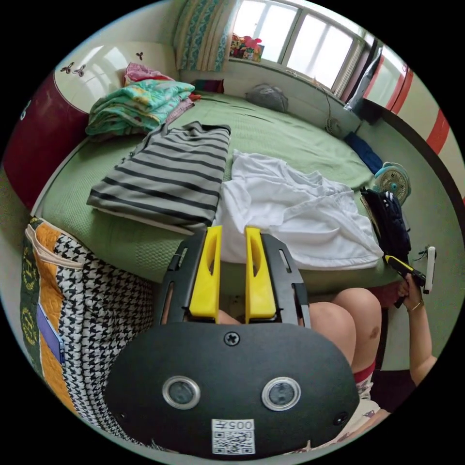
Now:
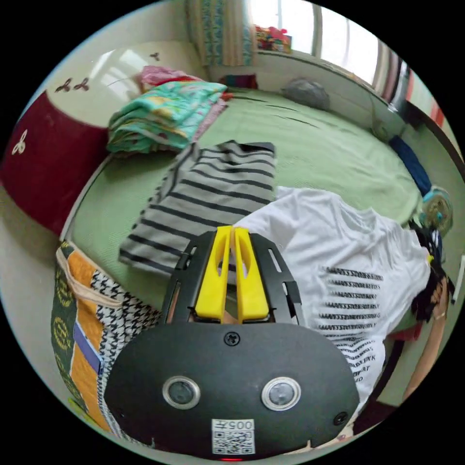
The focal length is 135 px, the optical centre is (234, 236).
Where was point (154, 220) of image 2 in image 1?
[125, 167]
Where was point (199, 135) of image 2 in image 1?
[167, 124]
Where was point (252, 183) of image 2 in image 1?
[210, 146]
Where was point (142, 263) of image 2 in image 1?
[109, 200]
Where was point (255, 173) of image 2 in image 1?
[213, 140]
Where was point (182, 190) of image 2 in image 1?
[153, 148]
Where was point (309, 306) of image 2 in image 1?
hidden
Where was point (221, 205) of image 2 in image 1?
[183, 158]
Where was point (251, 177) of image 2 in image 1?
[210, 142]
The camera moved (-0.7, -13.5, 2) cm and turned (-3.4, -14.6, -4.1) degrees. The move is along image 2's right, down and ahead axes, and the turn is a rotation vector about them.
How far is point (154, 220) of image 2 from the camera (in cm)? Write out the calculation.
In image 1: (125, 167)
Lens distortion: too large to triangulate
Depth by eye ≈ 21.7 cm
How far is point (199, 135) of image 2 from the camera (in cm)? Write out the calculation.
In image 1: (167, 124)
Lens distortion: too large to triangulate
Depth by eye ≈ 41.4 cm
